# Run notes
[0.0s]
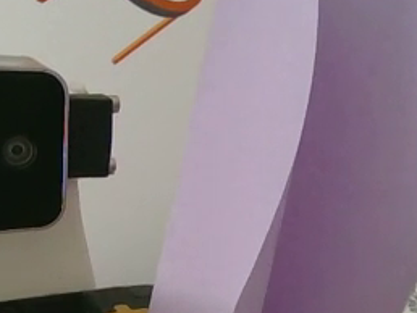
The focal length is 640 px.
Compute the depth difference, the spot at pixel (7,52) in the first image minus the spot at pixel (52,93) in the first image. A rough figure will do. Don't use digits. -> Forty-two centimetres.
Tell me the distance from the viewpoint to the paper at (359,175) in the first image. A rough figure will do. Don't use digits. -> Nine centimetres.
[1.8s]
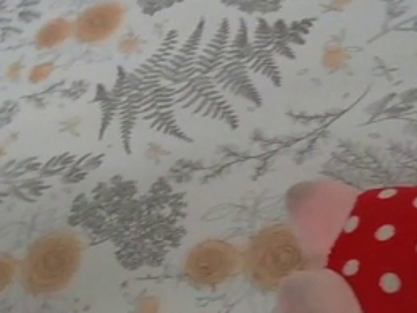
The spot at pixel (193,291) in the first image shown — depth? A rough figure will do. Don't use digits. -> Ten centimetres.
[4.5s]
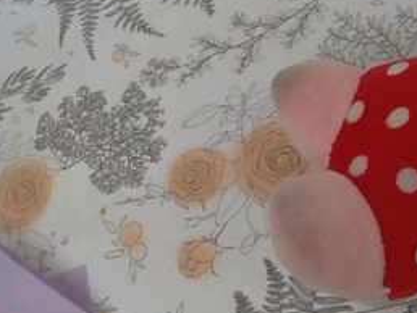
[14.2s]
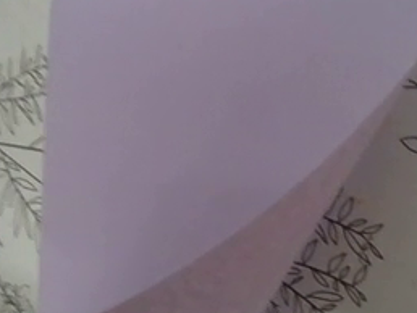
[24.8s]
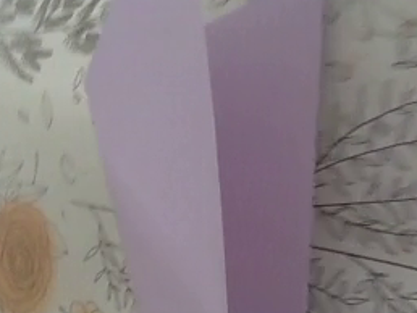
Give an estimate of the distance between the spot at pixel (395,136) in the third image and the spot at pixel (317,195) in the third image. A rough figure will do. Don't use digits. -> Three centimetres.
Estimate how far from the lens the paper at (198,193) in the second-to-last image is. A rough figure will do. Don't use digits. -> Thirteen centimetres.
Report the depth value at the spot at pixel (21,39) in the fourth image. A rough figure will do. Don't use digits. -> Sixteen centimetres.
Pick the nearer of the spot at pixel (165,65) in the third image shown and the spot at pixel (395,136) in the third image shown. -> The spot at pixel (395,136) in the third image shown.
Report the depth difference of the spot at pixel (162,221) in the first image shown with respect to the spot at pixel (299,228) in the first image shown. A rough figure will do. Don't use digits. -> Fifty-five centimetres.
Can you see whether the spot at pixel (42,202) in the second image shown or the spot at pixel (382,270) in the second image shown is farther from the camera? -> The spot at pixel (42,202) in the second image shown.
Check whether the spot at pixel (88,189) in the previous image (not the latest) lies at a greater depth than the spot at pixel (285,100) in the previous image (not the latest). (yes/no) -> Yes.
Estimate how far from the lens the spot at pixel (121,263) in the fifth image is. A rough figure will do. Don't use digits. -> Twenty-one centimetres.
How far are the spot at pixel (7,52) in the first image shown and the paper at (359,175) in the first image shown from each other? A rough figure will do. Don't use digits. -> Fifty-four centimetres.
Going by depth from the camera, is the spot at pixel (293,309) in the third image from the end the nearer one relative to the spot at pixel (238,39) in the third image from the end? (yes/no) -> Yes.
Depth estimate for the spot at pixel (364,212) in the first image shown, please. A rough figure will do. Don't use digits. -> Nine centimetres.
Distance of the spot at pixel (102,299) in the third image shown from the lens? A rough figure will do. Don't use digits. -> Thirty centimetres.
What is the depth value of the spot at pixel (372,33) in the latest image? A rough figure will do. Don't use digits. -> Sixteen centimetres.
